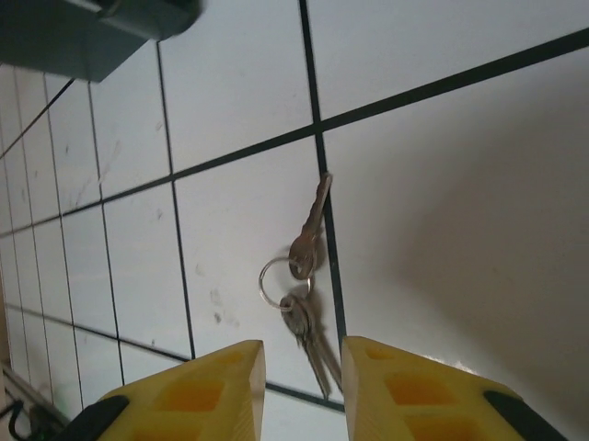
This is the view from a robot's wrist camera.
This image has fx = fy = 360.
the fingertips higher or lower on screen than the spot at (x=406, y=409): higher
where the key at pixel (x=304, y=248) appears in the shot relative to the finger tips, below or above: above
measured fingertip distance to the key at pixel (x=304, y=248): 48 mm
